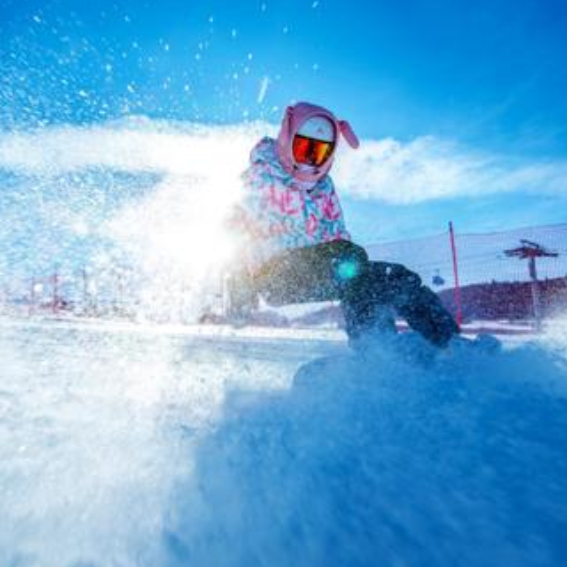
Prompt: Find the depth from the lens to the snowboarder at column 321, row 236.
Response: The scene depth at the snowboarder at column 321, row 236 is 2.49 meters.

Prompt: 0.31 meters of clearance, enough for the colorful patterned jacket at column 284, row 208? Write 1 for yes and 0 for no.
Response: 0

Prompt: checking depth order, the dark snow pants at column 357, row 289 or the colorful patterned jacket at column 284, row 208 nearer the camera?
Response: Looking at the dark snow pants at column 357, row 289 and the colorful patterned jacket at column 284, row 208, the camera sits closer to the dark snow pants.

